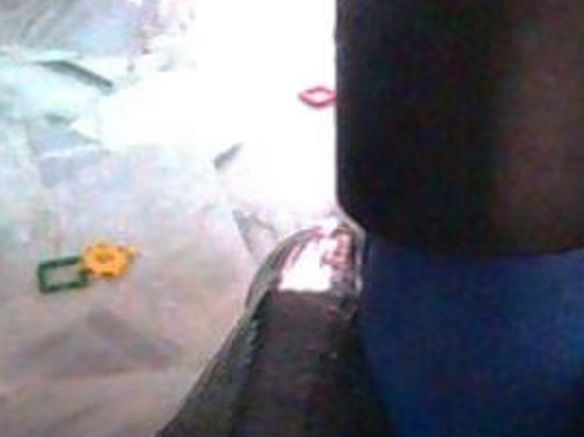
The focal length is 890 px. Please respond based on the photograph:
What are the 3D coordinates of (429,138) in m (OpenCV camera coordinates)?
(0.009, -0.005, 0.058)

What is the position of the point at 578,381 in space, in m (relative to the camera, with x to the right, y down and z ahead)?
(0.022, 0.012, 0.065)

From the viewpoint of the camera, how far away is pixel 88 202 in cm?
150.2

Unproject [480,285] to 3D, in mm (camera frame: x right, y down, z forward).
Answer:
(13, 5, 60)

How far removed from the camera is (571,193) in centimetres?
5.7

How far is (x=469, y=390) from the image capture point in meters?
0.064

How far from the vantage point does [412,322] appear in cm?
6.4

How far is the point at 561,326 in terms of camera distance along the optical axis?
6.2 cm

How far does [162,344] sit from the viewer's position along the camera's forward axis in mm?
1231

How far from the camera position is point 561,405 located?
66mm

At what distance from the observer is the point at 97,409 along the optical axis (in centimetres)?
114.3

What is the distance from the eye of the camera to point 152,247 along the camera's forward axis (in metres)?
1.400
